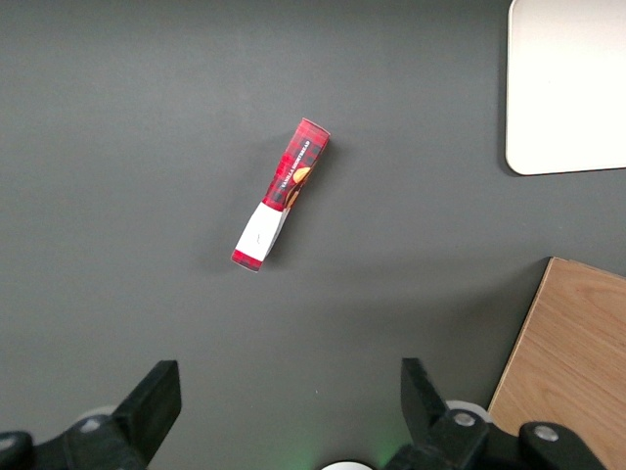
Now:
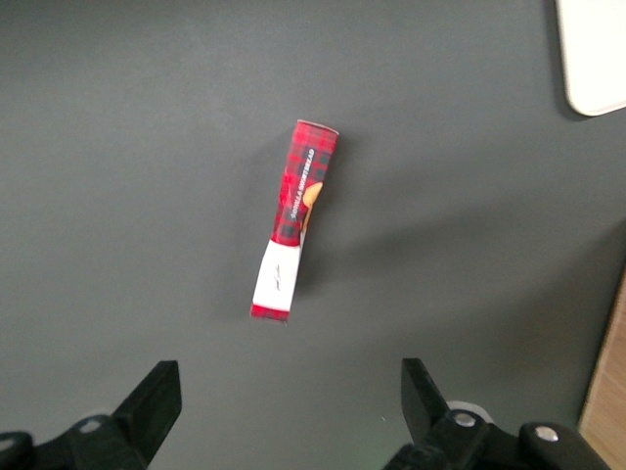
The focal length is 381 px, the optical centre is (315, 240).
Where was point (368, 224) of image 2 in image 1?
[339, 218]
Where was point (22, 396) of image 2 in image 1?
[13, 299]
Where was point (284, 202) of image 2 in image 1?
[278, 174]
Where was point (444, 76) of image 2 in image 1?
[418, 119]
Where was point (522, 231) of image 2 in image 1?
[458, 252]
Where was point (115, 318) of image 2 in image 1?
[115, 249]
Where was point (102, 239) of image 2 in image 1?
[124, 179]
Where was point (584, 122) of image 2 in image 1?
[516, 178]
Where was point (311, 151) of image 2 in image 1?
[307, 142]
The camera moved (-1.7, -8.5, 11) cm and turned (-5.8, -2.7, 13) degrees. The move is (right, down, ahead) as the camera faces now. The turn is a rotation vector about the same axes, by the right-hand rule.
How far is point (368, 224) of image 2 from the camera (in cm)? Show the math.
In image 1: (339, 218)
Lens distortion: small
Corrected for the turn = (339, 218) rotated by (5.8, 2.7, -13) degrees = (347, 172)
Shift in y = 172 − 224 = -52 px
Pixels from centre = 172 − 240 = -68 px
Depth = (focal length × move down − pixels from centre × move ahead) / shift = (381 × (-8.5) − (-68) × 11) / (-52) = (-3238.5 − (-748)) / (-52) = -2490.5 / (-52) = 47.9 cm
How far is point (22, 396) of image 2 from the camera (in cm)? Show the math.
In image 1: (13, 299)
Lens distortion: small
Corrected for the turn = (13, 299) rotated by (5.8, 2.7, -13) degrees = (62, 320)
Shift in y = 320 − 396 = -76 px
Pixels from centre = 320 − 240 = 80 px
Depth = (focal length × move down − pixels from centre × move ahead) / shift = (381 × (-8.5) − 80 × 11) / (-76) = (-3238.5 − 880) / (-76) = -4118.5 / (-76) = 54.2 cm
